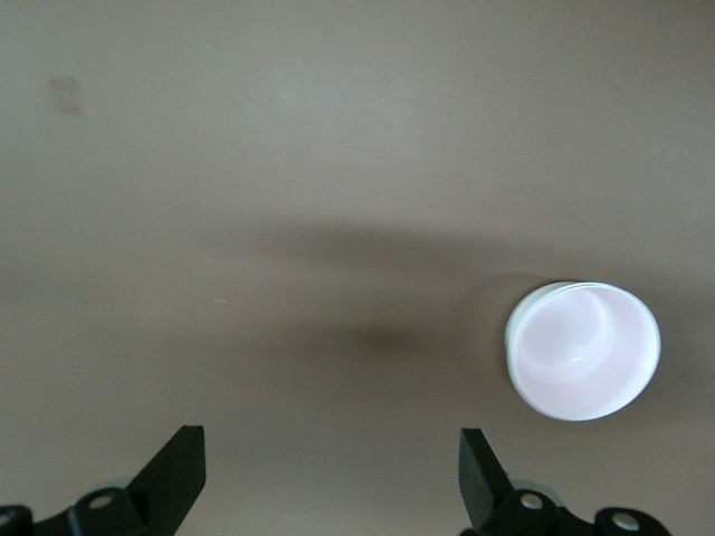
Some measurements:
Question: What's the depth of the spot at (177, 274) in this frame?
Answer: ~39 cm.

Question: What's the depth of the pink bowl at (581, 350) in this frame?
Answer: ~39 cm.

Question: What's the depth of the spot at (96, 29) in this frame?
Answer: ~34 cm.

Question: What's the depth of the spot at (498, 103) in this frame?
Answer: ~35 cm.

